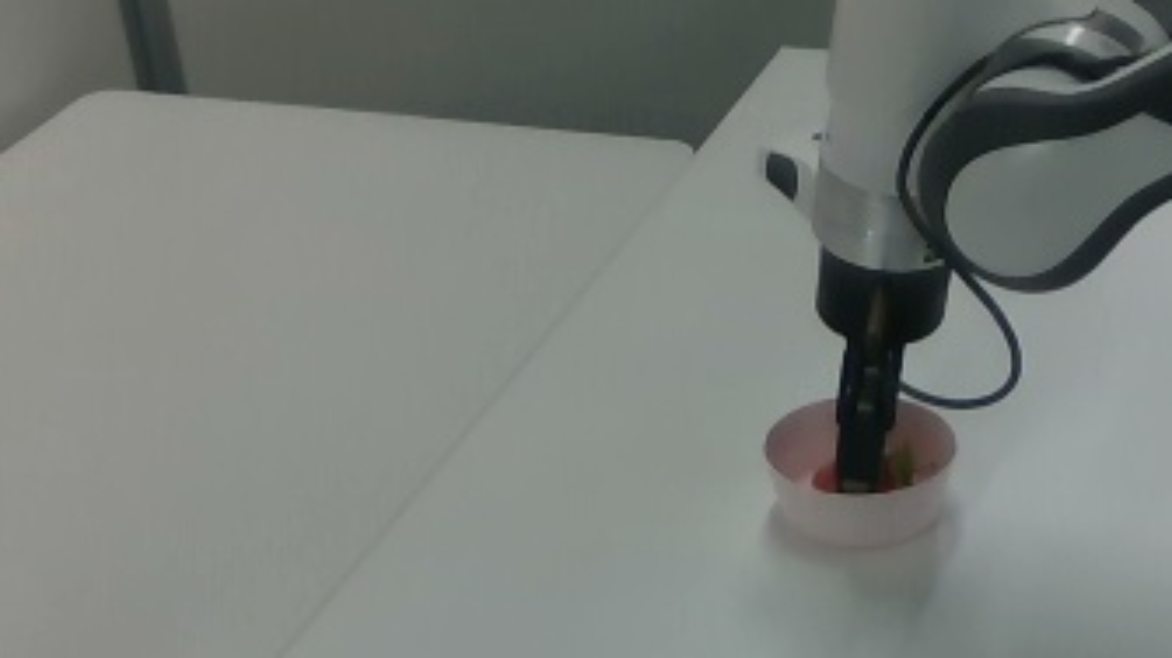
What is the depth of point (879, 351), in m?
1.193
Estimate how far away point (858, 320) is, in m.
1.183
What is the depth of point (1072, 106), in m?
0.973
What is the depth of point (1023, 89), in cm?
100.2
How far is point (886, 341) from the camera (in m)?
1.188
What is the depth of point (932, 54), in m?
1.061
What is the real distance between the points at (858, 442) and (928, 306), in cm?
8.5
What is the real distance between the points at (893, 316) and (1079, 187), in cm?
20.7
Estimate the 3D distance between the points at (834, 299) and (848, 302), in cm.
1.0
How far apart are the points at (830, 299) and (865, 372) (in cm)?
4.7
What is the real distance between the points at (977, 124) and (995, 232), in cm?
5.1
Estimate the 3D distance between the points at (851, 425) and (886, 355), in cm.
4.4
